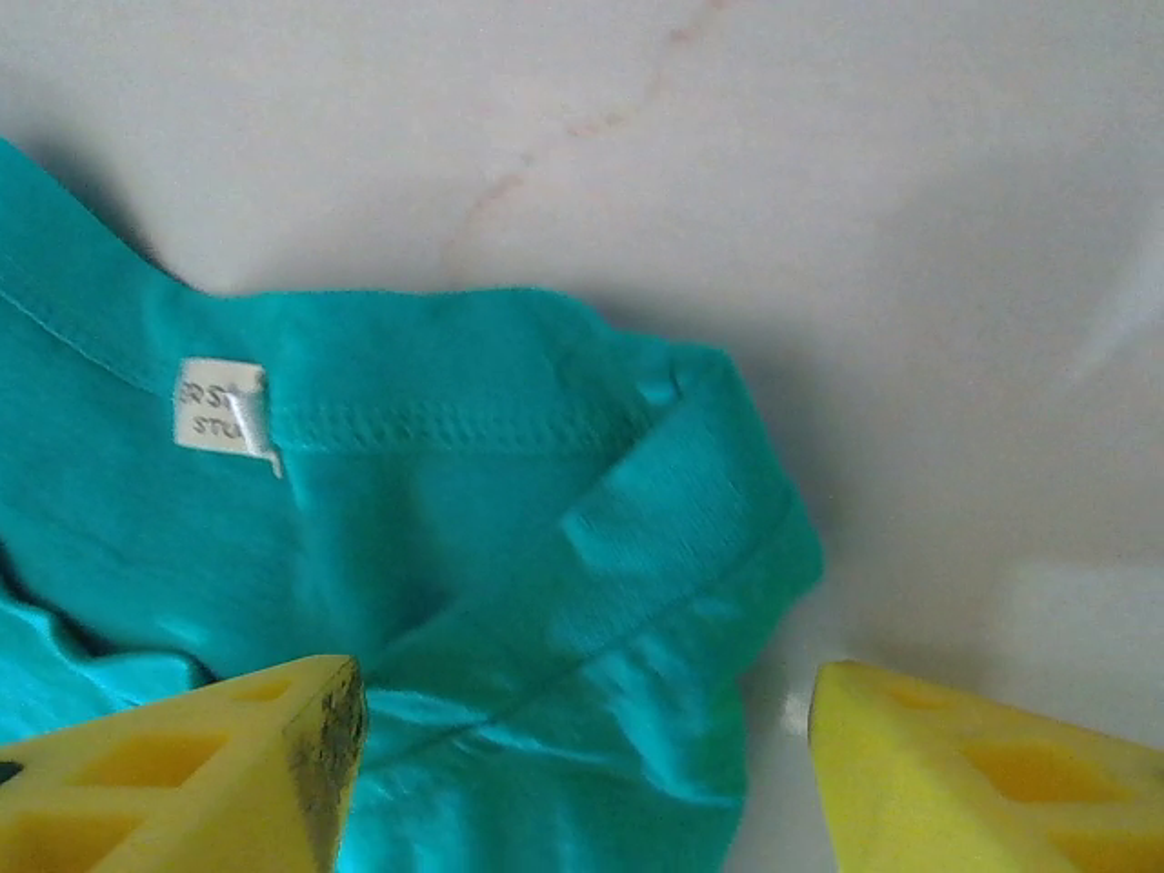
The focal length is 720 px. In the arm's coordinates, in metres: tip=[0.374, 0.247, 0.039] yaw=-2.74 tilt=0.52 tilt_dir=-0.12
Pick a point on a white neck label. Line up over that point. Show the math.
White neck label: pixel (219, 404)
Where the gripper would land: (588, 692)
Gap right in the image ≈ -0.073 m
Gap up in the image ≈ 0.032 m
Image right, in the arm's axes = (cos(yaw), sin(yaw)) = (cos(-2.74), sin(-2.74)) = (-0.920, -0.391)
Image up, in the arm's axes = (-sin(yaw), cos(yaw)) = (0.391, -0.920)
Move = gap right × image right + gap up × image up = -0.073 × (-0.920, -0.391) + 0.032 × (0.391, -0.920) = (0.080, -0.001) m
Target = tip + move = (0.374, 0.247) + (0.080, -0.001) = (0.454, 0.246) m
Length of the move = √(0.080² + (-0.001)²) = 0.080 m
Lined up already (within 0.02 m)? 0.080 ≥ 0.02, so no
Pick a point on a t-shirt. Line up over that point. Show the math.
T-shirt: pixel (546, 546)
Where the gripper would land: (588, 692)
Gap right in the image ≈ -0.007 m
Gap up in the image ≈ 0.018 m
Image right, in the arm's axes = (cos(yaw), sin(yaw)) = (cos(-2.74), sin(-2.74)) = (-0.920, -0.391)
Image up, in the arm's axes = (-sin(yaw), cos(yaw)) = (0.391, -0.920)
Move = gap right × image right + gap up × image up = -0.007 × (-0.920, -0.391) + 0.018 × (0.391, -0.920) = (0.013, -0.014) m
Target = tip + move = (0.374, 0.247) + (0.013, -0.014) = (0.387, 0.233) m
Length of the move = √(0.013² + (-0.014)²) = 0.019 m
Lined up already (within 0.02 m)? 0.019 < 0.02, so yes
